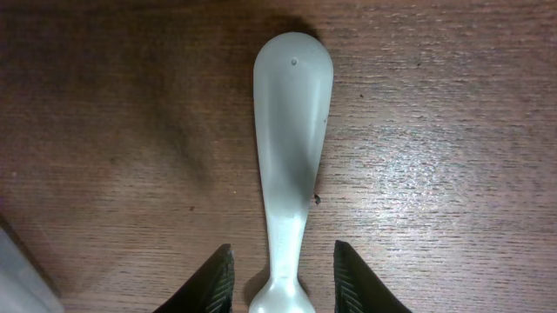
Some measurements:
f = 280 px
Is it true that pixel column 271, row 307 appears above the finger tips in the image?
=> No.
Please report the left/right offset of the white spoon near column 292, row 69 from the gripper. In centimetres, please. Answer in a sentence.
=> Lining my fingers up with the white spoon near column 292, row 69 takes a sideways move of 0.5 centimeters right.
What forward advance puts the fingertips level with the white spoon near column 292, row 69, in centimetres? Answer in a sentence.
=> The remaining forward travel before the fingers are even with the white spoon near column 292, row 69 is 0.7 centimeters.
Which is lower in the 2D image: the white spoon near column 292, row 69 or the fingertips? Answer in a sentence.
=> In the 2D image, the fingertips appear lower than the white spoon near column 292, row 69.
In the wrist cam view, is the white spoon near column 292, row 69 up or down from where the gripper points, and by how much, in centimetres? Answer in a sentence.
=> In the end effector's frame, the white spoon near column 292, row 69's up/down displacement from the approach line is 6.0 centimeters up.
